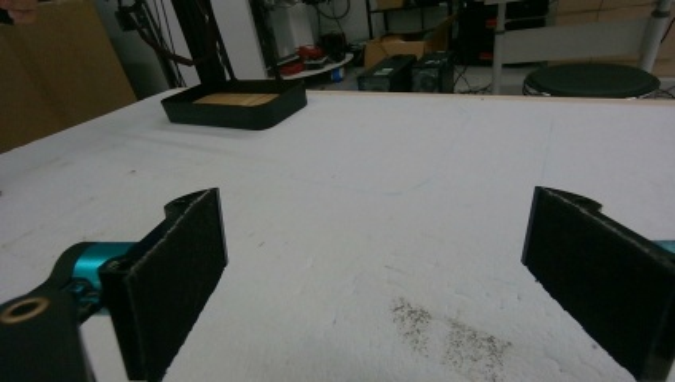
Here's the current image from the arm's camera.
**Question:** From the camera, how far is the point at (320, 341) (metres)? Reply in plain English.
**Answer:** Estimated at 0.159 metres.

**Question:** i need the depth for the point at (347, 23)
In metres, please. Reply in plain English.
**Answer:** The depth is 3.074 metres.

**Question:** What's the range from the camera to the tray at (241, 107) (metres)? Reply in plain English. If it isn't there, say "none".
**Answer:** About 0.400 metres.

